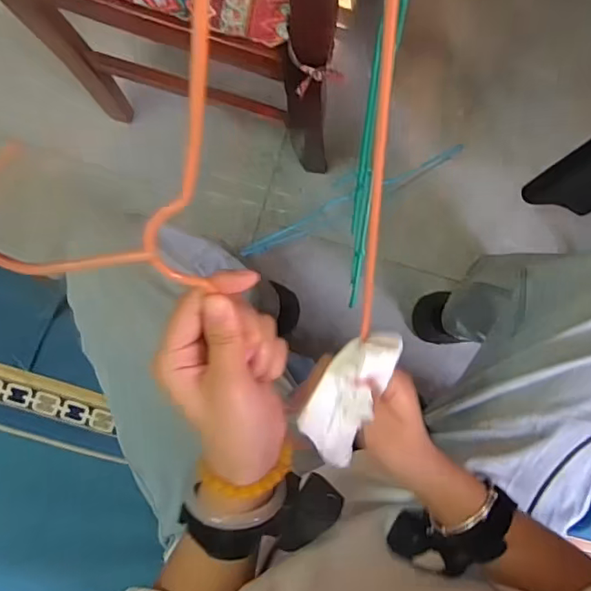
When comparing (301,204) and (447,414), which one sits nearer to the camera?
(447,414)

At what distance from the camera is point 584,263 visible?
588mm

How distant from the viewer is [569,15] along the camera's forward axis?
1.111 m

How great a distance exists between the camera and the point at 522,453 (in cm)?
52.2

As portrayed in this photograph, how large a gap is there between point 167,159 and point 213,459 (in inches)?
37.83

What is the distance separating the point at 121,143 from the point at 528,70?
0.881 m

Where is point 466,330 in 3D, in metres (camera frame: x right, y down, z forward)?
(0.299, 0.061, 0.880)

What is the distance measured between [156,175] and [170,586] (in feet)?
3.073

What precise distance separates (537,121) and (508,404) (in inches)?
31.07

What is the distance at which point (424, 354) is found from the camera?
1.010m

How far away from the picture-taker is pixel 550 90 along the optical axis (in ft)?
3.665

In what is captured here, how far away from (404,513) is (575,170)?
633 millimetres

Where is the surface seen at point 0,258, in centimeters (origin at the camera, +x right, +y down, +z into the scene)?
(-13.0, -1.6, 24.2)

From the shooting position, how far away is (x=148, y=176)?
3.765ft

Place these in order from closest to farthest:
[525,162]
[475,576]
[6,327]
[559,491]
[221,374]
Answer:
1. [221,374]
2. [475,576]
3. [559,491]
4. [6,327]
5. [525,162]

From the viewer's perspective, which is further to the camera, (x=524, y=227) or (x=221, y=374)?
(x=524, y=227)

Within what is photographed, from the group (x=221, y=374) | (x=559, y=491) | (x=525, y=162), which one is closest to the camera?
(x=221, y=374)

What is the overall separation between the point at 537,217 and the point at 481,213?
4.97 inches

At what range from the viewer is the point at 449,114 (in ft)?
3.565

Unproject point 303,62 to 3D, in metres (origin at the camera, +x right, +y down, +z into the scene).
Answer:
(0.011, -0.272, 0.629)

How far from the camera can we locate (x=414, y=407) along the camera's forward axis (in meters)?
0.346

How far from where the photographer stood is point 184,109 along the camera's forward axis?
42.21 inches

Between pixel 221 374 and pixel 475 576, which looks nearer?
pixel 221 374
